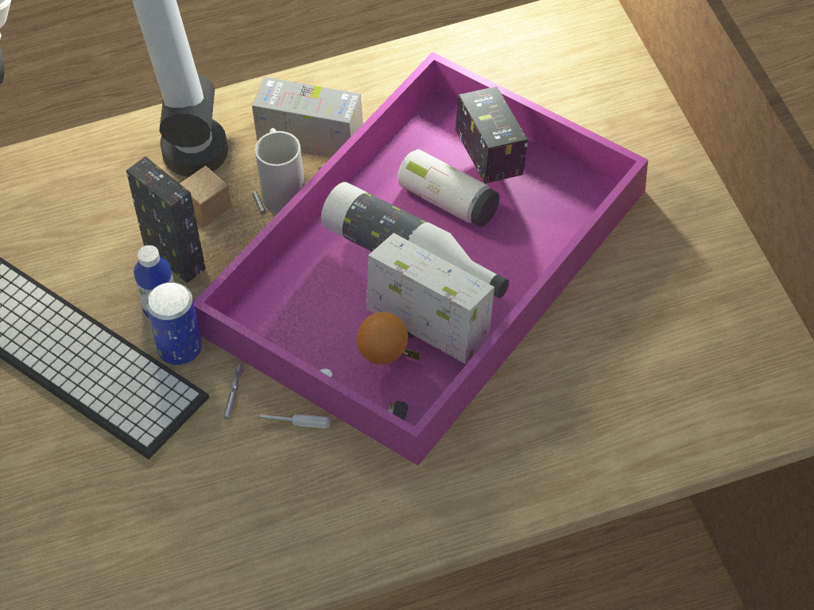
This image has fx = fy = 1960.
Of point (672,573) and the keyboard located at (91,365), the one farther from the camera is point (672,573).
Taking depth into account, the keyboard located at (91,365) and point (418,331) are 48 cm apart.
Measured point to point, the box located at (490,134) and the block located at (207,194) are 44 cm apart.
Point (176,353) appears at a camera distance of 283 cm.
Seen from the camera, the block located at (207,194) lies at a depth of 297 cm.
